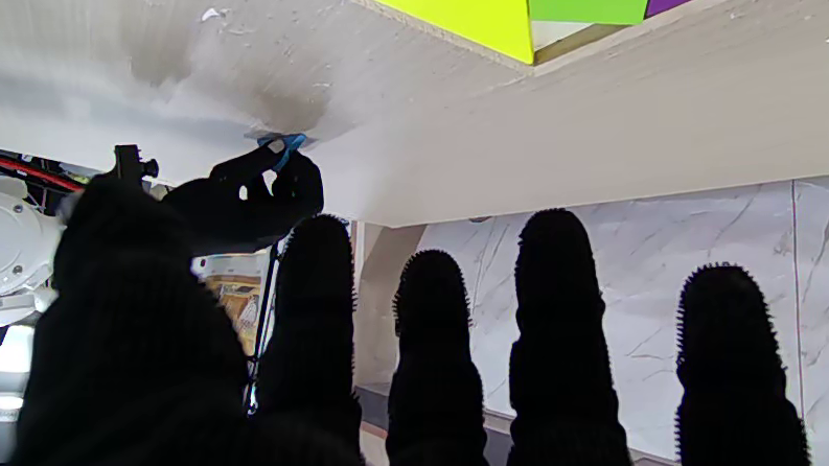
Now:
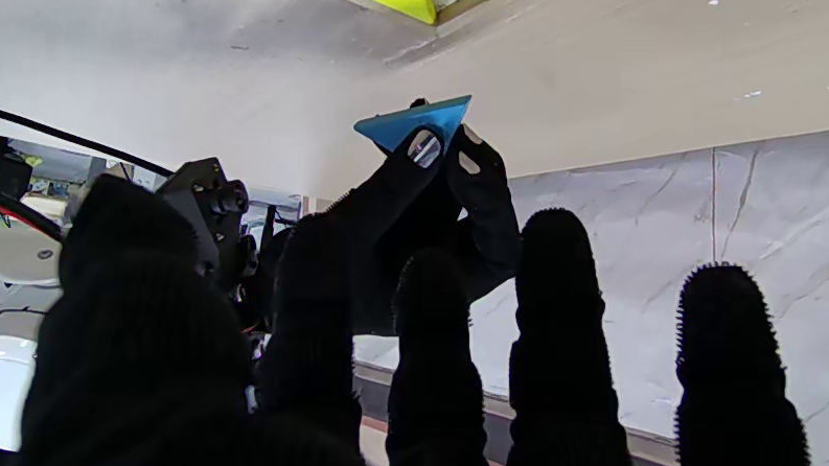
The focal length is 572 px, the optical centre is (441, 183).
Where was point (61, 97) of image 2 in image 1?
[136, 130]
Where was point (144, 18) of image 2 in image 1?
[235, 58]
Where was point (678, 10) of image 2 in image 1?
[791, 49]
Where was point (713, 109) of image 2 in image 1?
[806, 142]
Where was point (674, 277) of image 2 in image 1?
hidden
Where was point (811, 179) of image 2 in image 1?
out of view
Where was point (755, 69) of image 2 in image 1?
out of view
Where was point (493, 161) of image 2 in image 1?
moved
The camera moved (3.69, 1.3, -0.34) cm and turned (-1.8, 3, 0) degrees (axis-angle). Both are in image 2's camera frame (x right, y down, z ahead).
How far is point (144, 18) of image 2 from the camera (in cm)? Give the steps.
Same point in image 1: (235, 58)
Lens distortion: small
Without the rotation = (235, 58) rotated by (1.8, -3, 0) degrees = (199, 36)
Parallax in x = 199 - 144 = 55 px
Pixels from centre = 199 - 441 = -242 px
Depth = (focal length × move right - pixels from centre × move ahead) / parallax = (572 × 3.69 - (-242) × (-0.34)) / 55 = (2110.68 - 82.28) / 55 = 2028.4 / 55 = 36.9 cm
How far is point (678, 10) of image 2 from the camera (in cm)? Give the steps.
Same point in image 1: (791, 49)
Lens distortion: small
Without the rotation = (791, 49) rotated by (1.8, -3, 0) degrees = (754, 34)
Parallax in x = 754 - 678 = 76 px
Pixels from centre = 754 - 441 = 313 px
Depth = (focal length × move right - pixels from centre × move ahead) / parallax = (572 × 3.69 - 313 × (-0.34)) / 76 = (2110.68 - (-106.42)) / 76 = 2217.1 / 76 = 29.2 cm
